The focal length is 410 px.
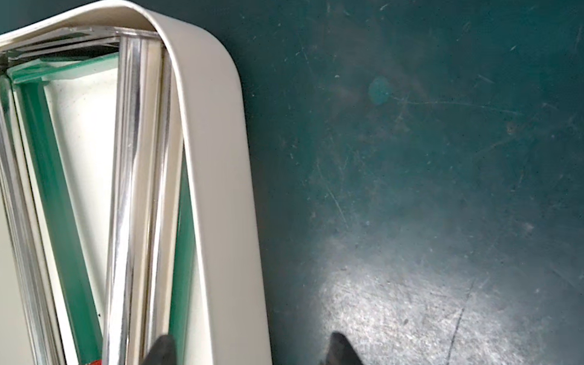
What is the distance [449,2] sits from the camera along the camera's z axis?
0.702ft

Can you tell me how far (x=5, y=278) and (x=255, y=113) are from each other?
27.0cm

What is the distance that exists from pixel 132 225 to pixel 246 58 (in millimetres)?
123

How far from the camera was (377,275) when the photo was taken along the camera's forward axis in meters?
0.26

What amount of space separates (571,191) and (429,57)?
0.285 feet

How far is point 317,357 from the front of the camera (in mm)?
282

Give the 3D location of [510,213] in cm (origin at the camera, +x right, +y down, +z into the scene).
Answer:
(10.6, 1.2, 22.3)

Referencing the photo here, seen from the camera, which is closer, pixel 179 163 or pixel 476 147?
pixel 476 147

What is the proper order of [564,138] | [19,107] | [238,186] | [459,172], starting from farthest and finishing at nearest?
[19,107]
[238,186]
[459,172]
[564,138]

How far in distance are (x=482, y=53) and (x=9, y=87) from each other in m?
0.33

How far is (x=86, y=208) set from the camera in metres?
0.35

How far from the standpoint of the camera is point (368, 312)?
26.2 centimetres

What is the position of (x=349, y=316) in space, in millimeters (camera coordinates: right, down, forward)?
(33, 75, 268)

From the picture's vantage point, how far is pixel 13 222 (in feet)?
0.99

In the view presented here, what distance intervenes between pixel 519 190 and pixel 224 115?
0.16m

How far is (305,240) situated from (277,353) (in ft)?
0.26

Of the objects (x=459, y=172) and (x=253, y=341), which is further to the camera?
(x=253, y=341)

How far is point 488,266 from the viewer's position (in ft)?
0.76

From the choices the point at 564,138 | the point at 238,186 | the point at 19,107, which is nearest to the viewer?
the point at 564,138

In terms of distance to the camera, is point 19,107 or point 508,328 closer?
point 508,328

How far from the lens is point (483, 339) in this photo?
240 millimetres

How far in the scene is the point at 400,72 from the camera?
9.04 inches

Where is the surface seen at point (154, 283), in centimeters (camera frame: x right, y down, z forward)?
(-8.7, 5.8, 25.4)
